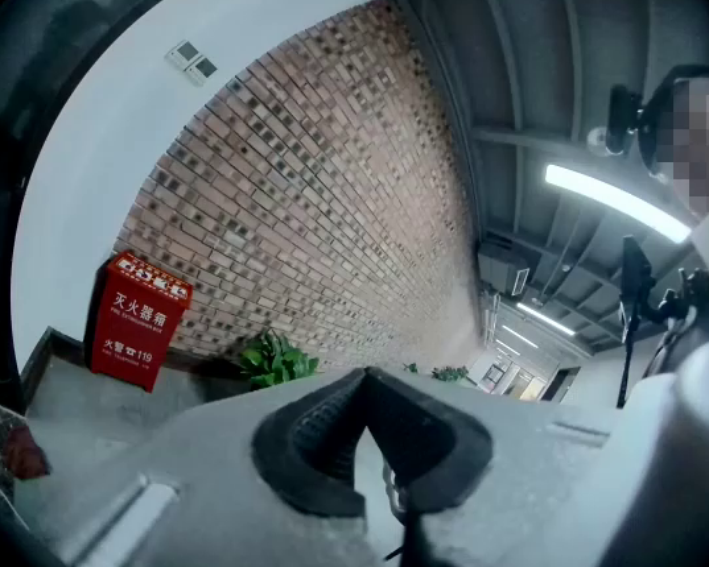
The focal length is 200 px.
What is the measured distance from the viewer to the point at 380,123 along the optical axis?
1033 millimetres

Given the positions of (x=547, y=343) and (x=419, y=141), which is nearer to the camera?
(x=419, y=141)

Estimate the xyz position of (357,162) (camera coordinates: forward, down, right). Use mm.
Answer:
(1092, -736, 10)

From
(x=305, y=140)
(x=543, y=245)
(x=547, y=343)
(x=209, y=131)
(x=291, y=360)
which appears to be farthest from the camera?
(x=547, y=343)

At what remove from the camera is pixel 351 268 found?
1.493m

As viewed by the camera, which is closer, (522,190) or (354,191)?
(354,191)

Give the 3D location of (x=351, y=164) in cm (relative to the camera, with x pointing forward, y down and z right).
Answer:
(107.7, -71.6, -2.2)

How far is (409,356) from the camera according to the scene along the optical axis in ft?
10.940

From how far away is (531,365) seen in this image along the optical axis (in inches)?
190.81

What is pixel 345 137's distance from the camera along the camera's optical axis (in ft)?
3.175

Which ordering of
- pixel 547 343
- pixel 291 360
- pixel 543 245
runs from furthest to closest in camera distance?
pixel 547 343 → pixel 543 245 → pixel 291 360

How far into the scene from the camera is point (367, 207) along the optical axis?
1306mm

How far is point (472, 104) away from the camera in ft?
4.062

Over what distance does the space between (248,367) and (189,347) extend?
0.427m

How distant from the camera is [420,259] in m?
2.035

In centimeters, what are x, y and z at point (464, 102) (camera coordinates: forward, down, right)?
(119.7, -158.5, 94.0)

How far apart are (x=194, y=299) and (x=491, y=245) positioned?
3601mm

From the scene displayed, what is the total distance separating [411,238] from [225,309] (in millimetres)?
1572

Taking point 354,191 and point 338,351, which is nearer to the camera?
point 354,191

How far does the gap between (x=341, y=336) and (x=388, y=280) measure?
0.693 metres

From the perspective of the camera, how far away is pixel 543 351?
3.987m

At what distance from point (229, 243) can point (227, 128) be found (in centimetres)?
53.5

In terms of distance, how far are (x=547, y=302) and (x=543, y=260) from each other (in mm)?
1107
